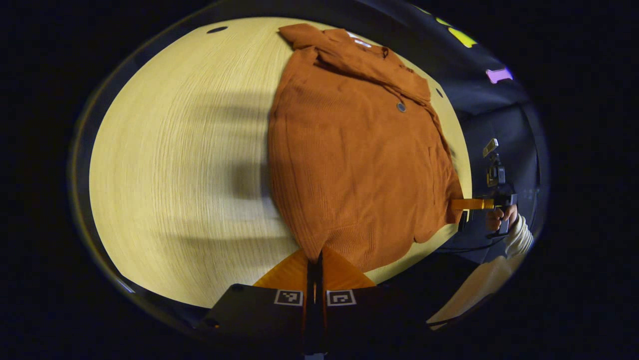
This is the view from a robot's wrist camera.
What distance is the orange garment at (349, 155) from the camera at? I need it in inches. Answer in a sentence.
The estimated depth of the orange garment at (349, 155) from the camera is 7.6 in.

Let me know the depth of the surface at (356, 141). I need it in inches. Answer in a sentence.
From the lens, the surface at (356, 141) is about 7.9 in away.

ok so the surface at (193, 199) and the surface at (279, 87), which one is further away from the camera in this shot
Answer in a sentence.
Looking at the surface at (193, 199) and the surface at (279, 87), the one further back is the surface at (279, 87).

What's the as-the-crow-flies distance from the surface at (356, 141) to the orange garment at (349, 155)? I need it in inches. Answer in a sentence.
The orange garment at (349, 155) lies at a distance from the surface at (356, 141) of about 1.0 in.

